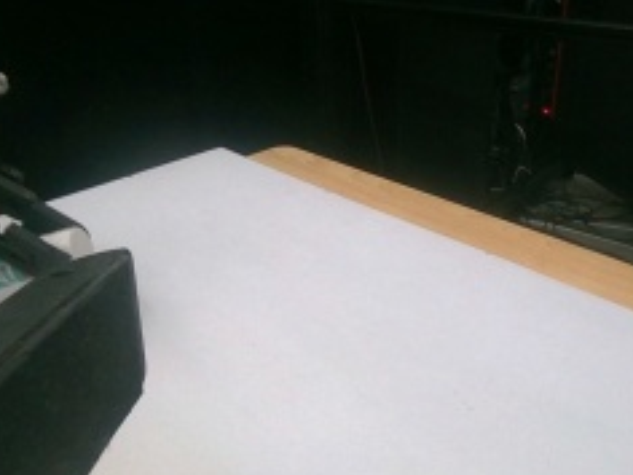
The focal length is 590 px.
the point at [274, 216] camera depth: 58 cm
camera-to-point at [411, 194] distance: 65 cm
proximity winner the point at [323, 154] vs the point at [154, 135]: the point at [154, 135]
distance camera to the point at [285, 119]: 148 cm
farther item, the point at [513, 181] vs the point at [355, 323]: the point at [513, 181]
